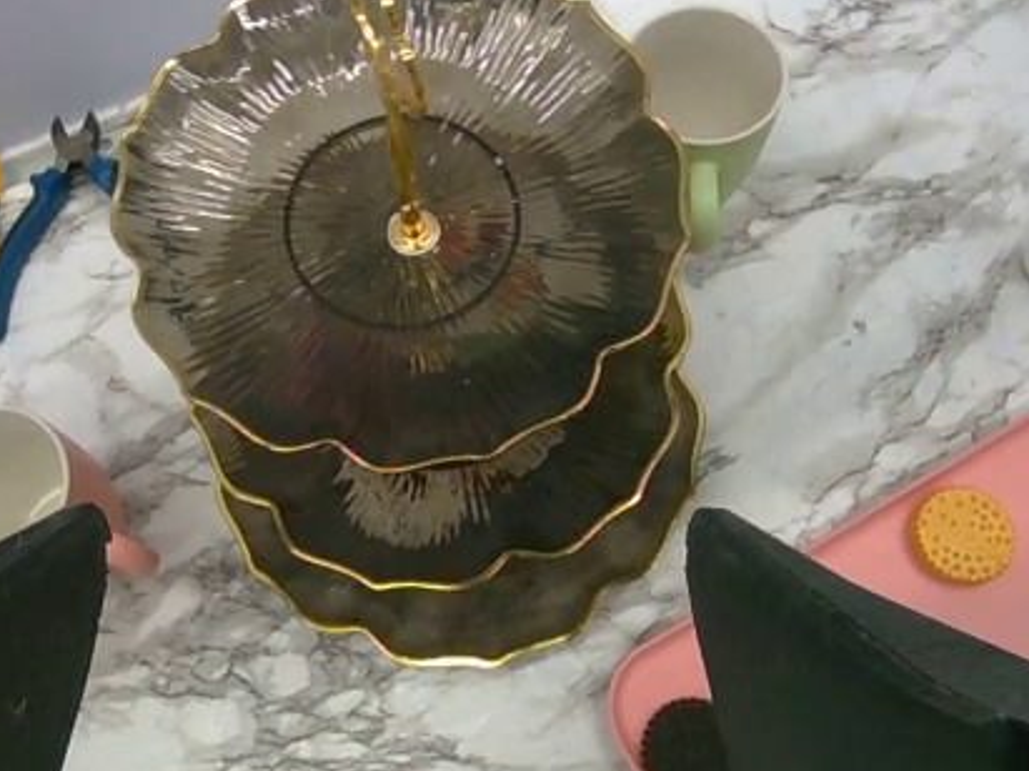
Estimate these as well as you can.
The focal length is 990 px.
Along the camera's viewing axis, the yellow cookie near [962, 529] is 48 cm out.
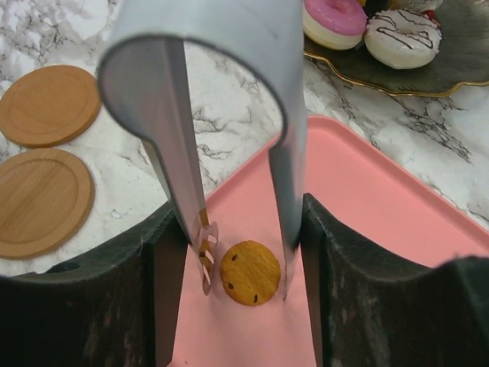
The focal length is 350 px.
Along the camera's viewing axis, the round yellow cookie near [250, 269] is 23 cm out.
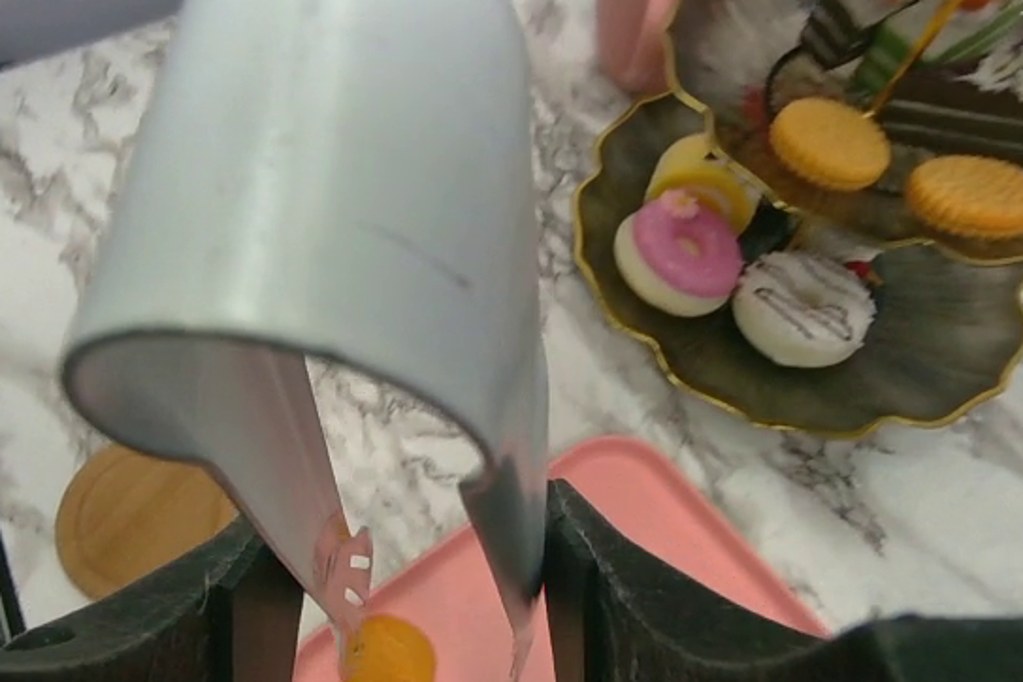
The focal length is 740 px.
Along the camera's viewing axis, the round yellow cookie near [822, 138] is 30 cm out.
